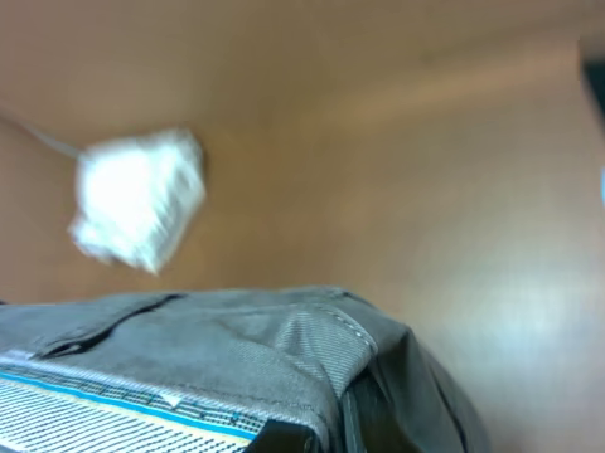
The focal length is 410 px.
The surface at (564, 239) or the surface at (366, 116), which one's closer?
Options: the surface at (366, 116) | the surface at (564, 239)
-> the surface at (564, 239)
Please report the distance between the lens and the surface at (523, 371).
Options: 186.8 cm | 91.4 cm | 44.7 cm
-> 44.7 cm
The surface at (503, 384) or the surface at (367, 121), farther from camera?
Options: the surface at (367, 121) | the surface at (503, 384)
-> the surface at (367, 121)
What's the camera depth reading for the surface at (100, 215)?
Options: 86.9 cm | 53.7 cm
-> 86.9 cm
Report the depth value at the surface at (23, 287).
Options: 99.2 cm | 150.2 cm | 227.3 cm | 65.5 cm
-> 99.2 cm
